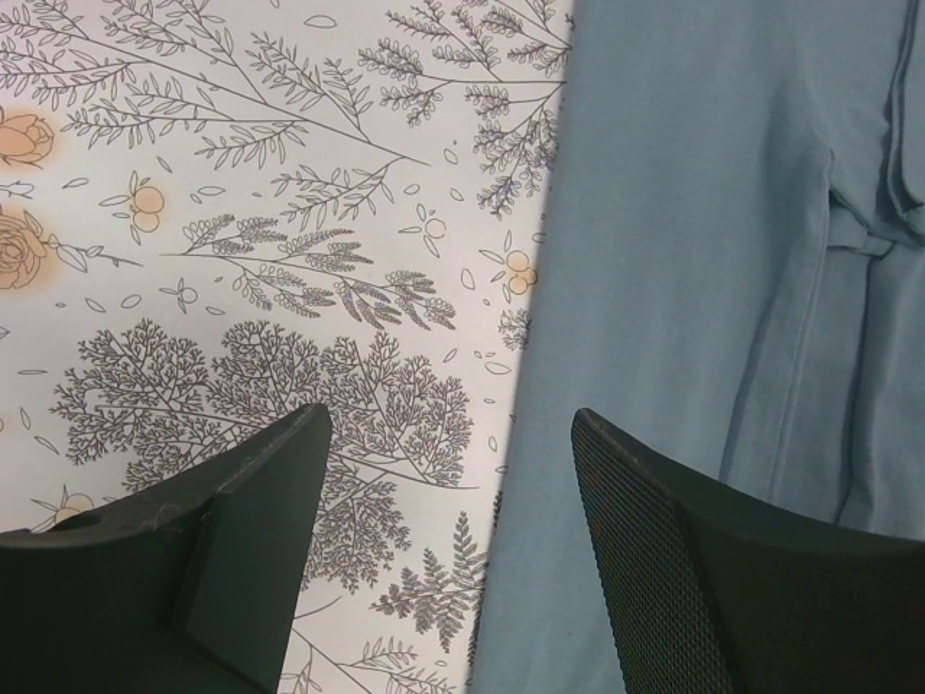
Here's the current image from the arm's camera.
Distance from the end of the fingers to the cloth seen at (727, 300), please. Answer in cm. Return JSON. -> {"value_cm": 17.2}
